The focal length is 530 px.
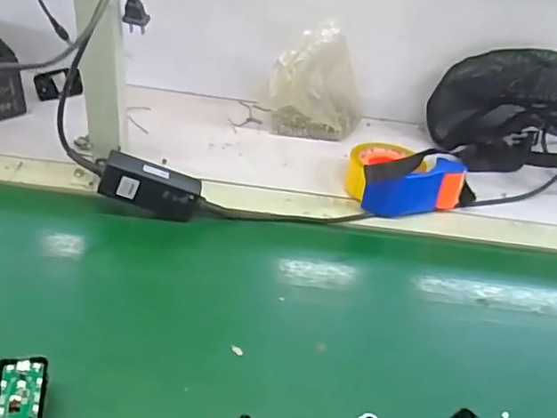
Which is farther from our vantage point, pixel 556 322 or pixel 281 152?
pixel 281 152

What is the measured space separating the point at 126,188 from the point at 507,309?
0.474 meters

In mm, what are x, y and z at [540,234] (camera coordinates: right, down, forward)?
(364, 35, 738)

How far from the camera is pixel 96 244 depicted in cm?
68.8

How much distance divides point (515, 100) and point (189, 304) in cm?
59.5

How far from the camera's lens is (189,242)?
28.72 inches

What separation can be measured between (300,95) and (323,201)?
0.173 metres

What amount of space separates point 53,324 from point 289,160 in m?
0.389

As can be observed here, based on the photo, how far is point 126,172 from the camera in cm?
62.4

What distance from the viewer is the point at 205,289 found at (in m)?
0.721

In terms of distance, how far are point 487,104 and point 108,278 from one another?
0.638 meters

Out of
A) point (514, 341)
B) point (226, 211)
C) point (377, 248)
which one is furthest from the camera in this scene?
point (377, 248)

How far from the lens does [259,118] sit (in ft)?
2.901

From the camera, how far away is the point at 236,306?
720 mm

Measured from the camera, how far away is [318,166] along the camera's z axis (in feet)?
2.571

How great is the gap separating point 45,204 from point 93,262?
93 millimetres

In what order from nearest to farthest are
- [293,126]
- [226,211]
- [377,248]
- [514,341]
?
[514,341] → [226,211] → [377,248] → [293,126]

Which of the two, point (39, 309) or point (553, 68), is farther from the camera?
point (553, 68)

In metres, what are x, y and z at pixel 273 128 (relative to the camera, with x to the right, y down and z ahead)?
(-0.008, -0.131, 0.866)

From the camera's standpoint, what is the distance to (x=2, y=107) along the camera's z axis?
29.95 inches

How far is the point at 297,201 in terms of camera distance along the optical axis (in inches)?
27.94

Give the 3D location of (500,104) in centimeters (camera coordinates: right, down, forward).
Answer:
(35.8, -16.9, 85.6)

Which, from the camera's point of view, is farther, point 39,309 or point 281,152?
point 281,152
